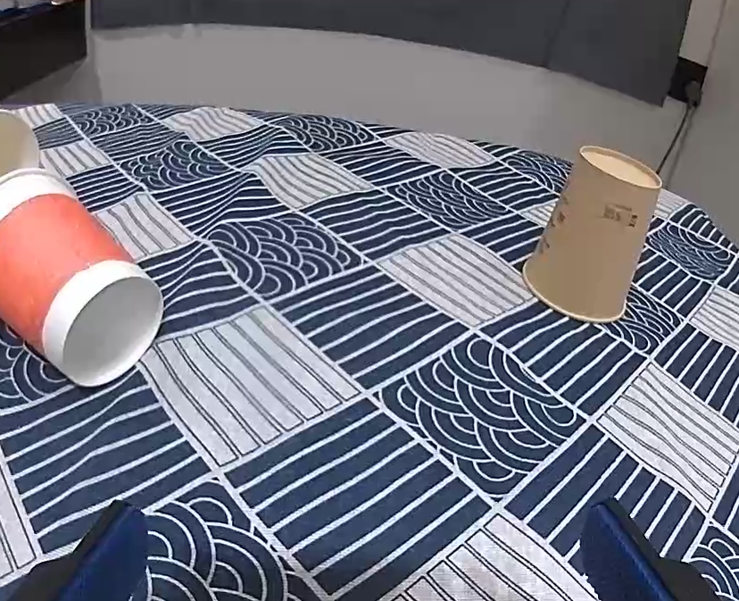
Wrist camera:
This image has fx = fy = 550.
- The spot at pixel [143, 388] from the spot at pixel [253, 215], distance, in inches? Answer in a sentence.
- Taking depth into account, the spot at pixel [143, 388] and the spot at pixel [253, 215] are 6.1 inches apart.
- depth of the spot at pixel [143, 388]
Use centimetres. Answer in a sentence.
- The range from the camera to the spot at pixel [143, 388] is 21.7 centimetres.
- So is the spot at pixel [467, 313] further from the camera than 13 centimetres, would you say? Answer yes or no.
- yes
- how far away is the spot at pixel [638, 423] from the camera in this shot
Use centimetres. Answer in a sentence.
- The camera is separated from the spot at pixel [638, 423] by 24.1 centimetres.
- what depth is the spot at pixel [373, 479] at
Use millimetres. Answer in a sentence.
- Relative to the camera, the spot at pixel [373, 479] sits at a depth of 200 millimetres.
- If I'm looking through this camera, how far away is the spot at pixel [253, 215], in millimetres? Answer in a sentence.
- Along the camera's viewing axis, the spot at pixel [253, 215] is 341 millimetres out.
